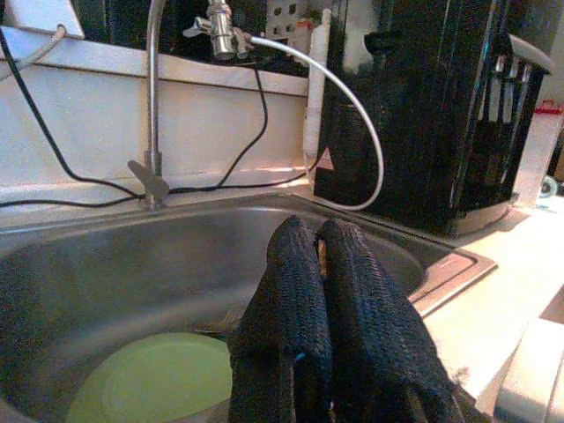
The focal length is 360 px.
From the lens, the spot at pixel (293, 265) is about 7.2 cm away.
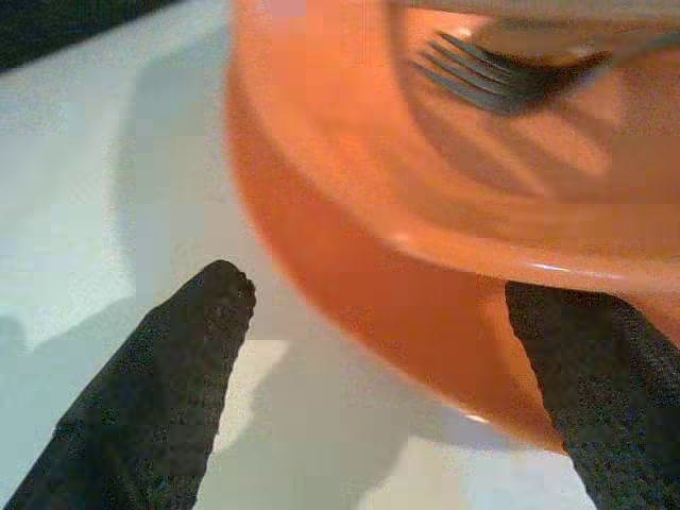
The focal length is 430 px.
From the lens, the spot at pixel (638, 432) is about 6.1 cm away.
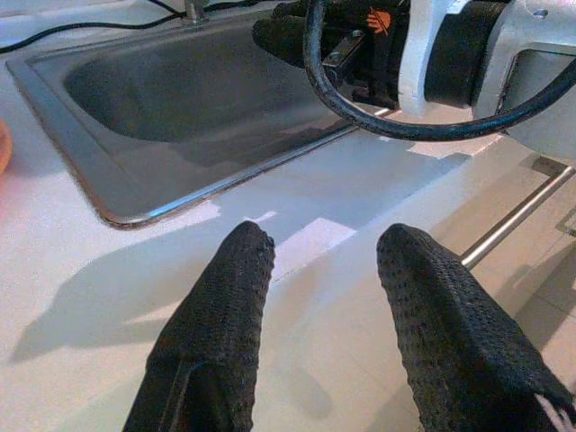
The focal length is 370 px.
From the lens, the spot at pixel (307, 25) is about 12.5 cm away.
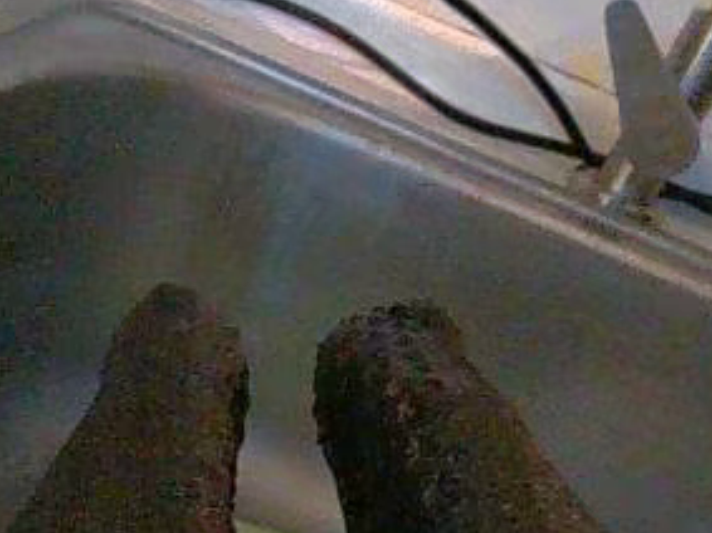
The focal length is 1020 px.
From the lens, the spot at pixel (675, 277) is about 42.4 cm away.
